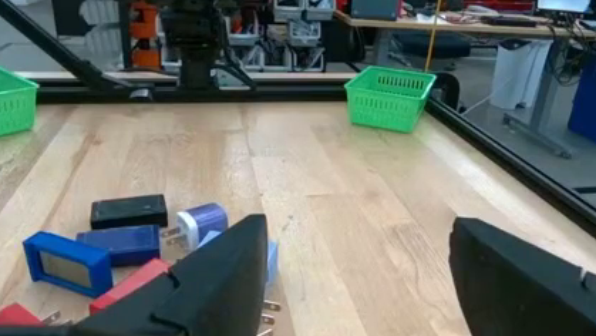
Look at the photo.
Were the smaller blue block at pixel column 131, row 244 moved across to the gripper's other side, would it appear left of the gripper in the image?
no
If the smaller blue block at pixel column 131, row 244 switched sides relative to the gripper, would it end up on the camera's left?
no
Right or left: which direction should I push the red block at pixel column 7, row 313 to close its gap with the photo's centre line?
right
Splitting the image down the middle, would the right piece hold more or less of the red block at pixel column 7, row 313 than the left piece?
less
